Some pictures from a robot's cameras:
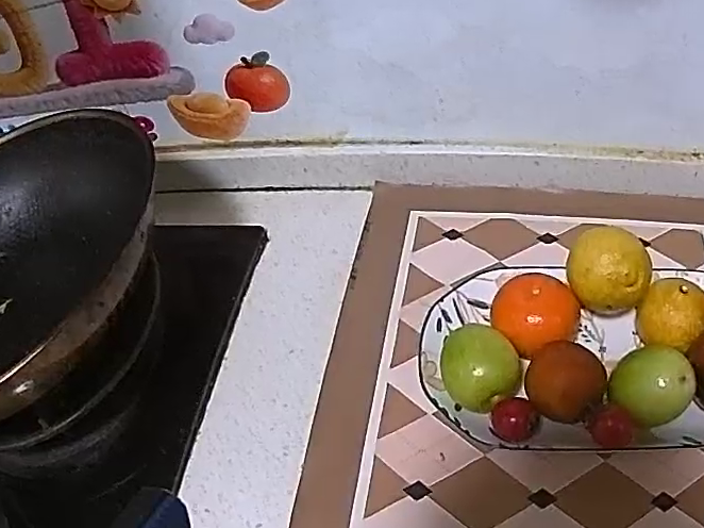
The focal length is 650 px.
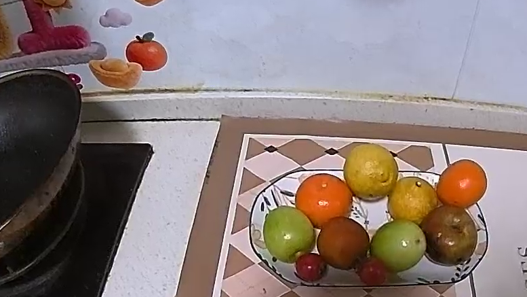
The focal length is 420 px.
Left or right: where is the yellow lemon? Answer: right
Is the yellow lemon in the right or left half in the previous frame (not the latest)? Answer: right
